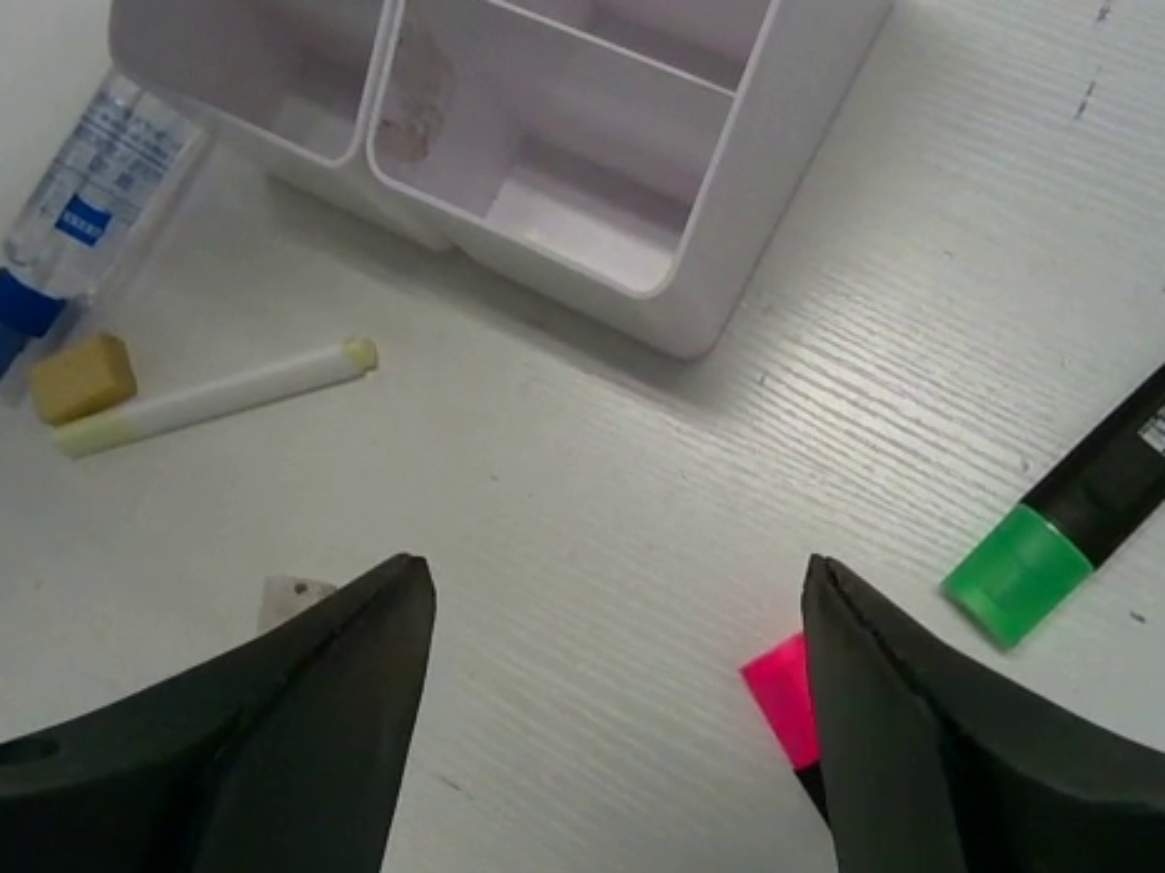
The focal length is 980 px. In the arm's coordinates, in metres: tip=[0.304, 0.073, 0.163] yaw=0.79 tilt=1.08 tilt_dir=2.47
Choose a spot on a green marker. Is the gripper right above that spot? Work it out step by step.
Green marker: pixel (1108, 482)
Spot straight below the gripper: (736, 616)
Gap right in the image ≈ 0.104 m
Gap up in the image ≈ 0.036 m
Image right, in the arm's axes = (cos(yaw), sin(yaw)) = (cos(0.79), sin(0.79)) = (0.704, 0.710)
Image up, in the arm's axes = (-sin(yaw), cos(yaw)) = (-0.710, 0.704)
Move = gap right × image right + gap up × image up = 0.104 × (0.704, 0.710) + 0.036 × (-0.710, 0.704) = (0.048, 0.099) m
Target = tip + move = (0.304, 0.073) + (0.048, 0.099) = (0.352, 0.172) m
Distance to move = √(0.048² + 0.099²) = 0.110 m
Lined up (within 0.02 m)? 0.110 ≥ 0.02, so no
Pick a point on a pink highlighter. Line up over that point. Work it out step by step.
Pink highlighter: pixel (784, 699)
Spot straight below the gripper: (736, 616)
Gap right in the image ≈ 0.015 m
Gap up in the image ≈ -0.023 m
Image right, in the arm's axes = (cos(yaw), sin(yaw)) = (cos(0.79), sin(0.79)) = (0.704, 0.710)
Image up, in the arm's axes = (-sin(yaw), cos(yaw)) = (-0.710, 0.704)
Move = gap right × image right + gap up × image up = 0.015 × (0.704, 0.710) + (-0.023) × (-0.710, 0.704) = (0.027, -0.006) m
Target = tip + move = (0.304, 0.073) + (0.027, -0.006) = (0.331, 0.067) m
Distance to move = √(0.027² + (-0.006)²) = 0.028 m
Lined up before moving (within 0.02 m)? 0.028 ≥ 0.02, so no
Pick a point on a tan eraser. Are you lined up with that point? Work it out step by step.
Tan eraser: pixel (78, 380)
Spot straight below the gripper: (736, 616)
Gap right in the image ≈ -0.231 m
Gap up in the image ≈ 0.081 m
Image right, in the arm's axes = (cos(yaw), sin(yaw)) = (cos(0.79), sin(0.79)) = (0.704, 0.710)
Image up, in the arm's axes = (-sin(yaw), cos(yaw)) = (-0.710, 0.704)
Move = gap right × image right + gap up × image up = -0.231 × (0.704, 0.710) + 0.081 × (-0.710, 0.704) = (-0.220, -0.107) m
Target = tip + move = (0.304, 0.073) + (-0.220, -0.107) = (0.084, -0.034) m
Distance to move = √((-0.220)² + (-0.107)²) = 0.245 m
Lined up (within 0.02 m)? 0.245 ≥ 0.02, so no
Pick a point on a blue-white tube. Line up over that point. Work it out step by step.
Blue-white tube: pixel (83, 223)
Spot straight below the gripper: (736, 616)
Gap right in the image ≈ -0.224 m
Gap up in the image ≈ 0.133 m
Image right, in the arm's axes = (cos(yaw), sin(yaw)) = (cos(0.79), sin(0.79)) = (0.704, 0.710)
Image up, in the arm's axes = (-sin(yaw), cos(yaw)) = (-0.710, 0.704)
Move = gap right × image right + gap up × image up = -0.224 × (0.704, 0.710) + 0.133 × (-0.710, 0.704) = (-0.252, -0.065) m
Target = tip + move = (0.304, 0.073) + (-0.252, -0.065) = (0.052, 0.008) m
Distance to move = √((-0.252)² + (-0.065)²) = 0.260 m
Lined up before moving (within 0.02 m)? 0.260 ≥ 0.02, so no
